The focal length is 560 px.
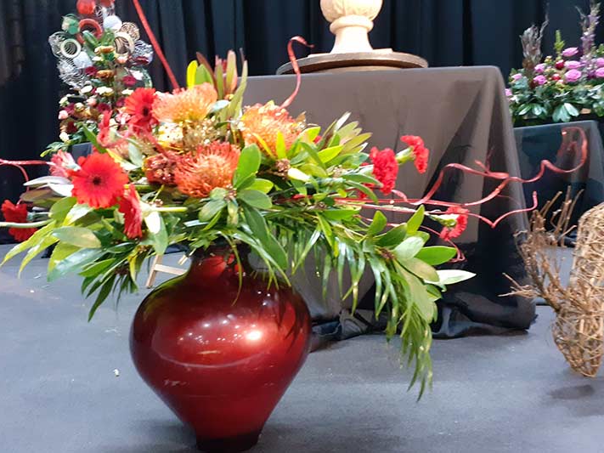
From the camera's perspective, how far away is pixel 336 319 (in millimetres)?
1135

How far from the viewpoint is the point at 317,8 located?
3.34m

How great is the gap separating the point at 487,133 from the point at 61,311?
1.15 meters

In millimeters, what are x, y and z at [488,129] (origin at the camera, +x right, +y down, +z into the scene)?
(363, -189, 1093)

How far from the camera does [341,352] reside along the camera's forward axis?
1051mm

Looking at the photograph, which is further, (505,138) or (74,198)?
(505,138)

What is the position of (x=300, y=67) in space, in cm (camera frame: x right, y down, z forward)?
(0, -34, 120)

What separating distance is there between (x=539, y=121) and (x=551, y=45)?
114 centimetres

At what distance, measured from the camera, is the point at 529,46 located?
2.40 metres

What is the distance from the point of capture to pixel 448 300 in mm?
1168

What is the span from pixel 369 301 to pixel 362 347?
123 millimetres

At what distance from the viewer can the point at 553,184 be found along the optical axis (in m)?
2.19

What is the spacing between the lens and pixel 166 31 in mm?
3237

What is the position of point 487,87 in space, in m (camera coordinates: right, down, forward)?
(0.36, -0.27, 1.09)

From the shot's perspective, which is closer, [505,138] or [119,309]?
[505,138]

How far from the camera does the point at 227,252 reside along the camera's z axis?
59 centimetres

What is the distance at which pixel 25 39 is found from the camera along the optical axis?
3206 millimetres

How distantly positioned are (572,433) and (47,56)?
3328 millimetres

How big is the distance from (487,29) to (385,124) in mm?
2585

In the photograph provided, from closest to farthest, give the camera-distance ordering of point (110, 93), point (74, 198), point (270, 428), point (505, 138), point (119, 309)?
point (74, 198) → point (270, 428) → point (505, 138) → point (119, 309) → point (110, 93)

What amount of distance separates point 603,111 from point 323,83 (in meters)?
1.73

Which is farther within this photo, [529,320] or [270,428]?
[529,320]

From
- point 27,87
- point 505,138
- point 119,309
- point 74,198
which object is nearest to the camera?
point 74,198
